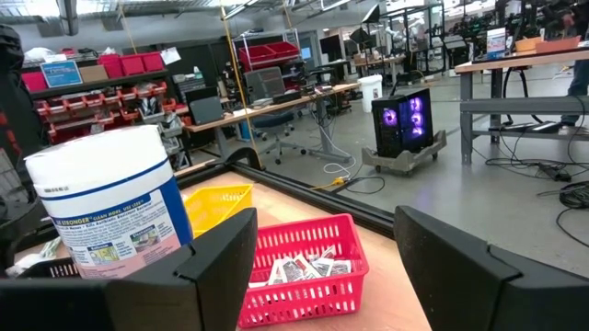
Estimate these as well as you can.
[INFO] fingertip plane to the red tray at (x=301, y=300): 14.1cm.
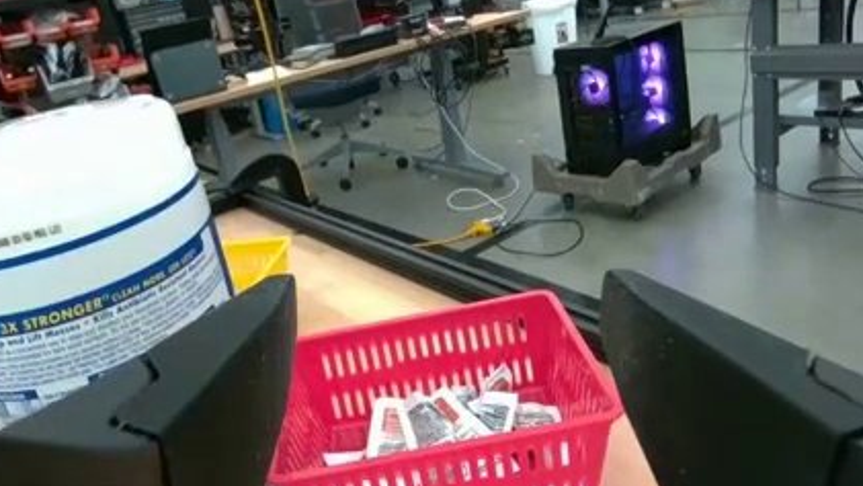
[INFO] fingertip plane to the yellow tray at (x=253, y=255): 38.4cm.
